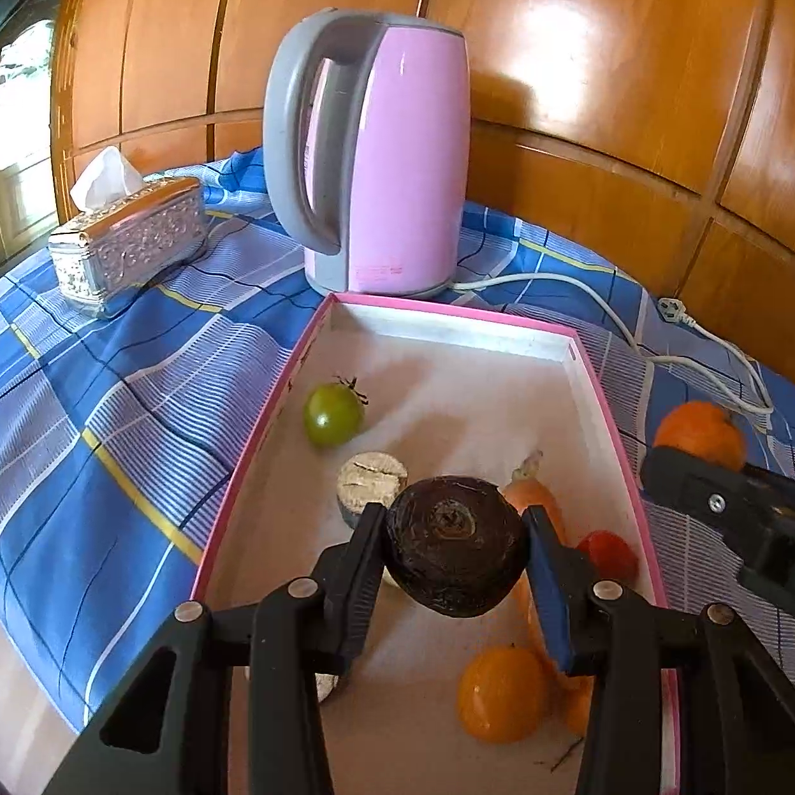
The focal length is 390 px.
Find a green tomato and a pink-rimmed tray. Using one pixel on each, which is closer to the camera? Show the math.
Green tomato: pixel (334, 407), depth ≈ 18.7 cm
Pink-rimmed tray: pixel (468, 390), depth ≈ 25.2 cm
Compare the depths: 18.7 < 25.2
Answer: green tomato
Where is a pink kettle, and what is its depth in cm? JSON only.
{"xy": [366, 125], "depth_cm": 20.7}
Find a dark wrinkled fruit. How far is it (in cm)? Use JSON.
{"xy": [454, 549], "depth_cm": 9.8}
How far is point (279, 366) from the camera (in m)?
0.242
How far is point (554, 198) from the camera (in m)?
0.402
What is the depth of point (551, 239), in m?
0.420
